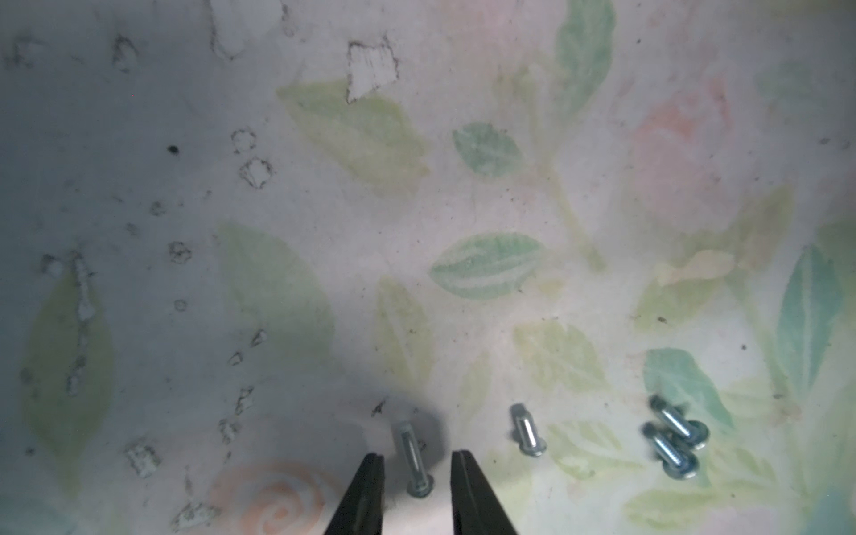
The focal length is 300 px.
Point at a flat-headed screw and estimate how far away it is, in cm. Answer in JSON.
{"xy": [533, 444], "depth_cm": 10.7}
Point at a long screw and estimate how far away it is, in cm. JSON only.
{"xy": [420, 485], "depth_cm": 10.5}
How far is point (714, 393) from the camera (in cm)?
11.3
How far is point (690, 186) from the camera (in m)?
0.10
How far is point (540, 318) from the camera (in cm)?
10.1
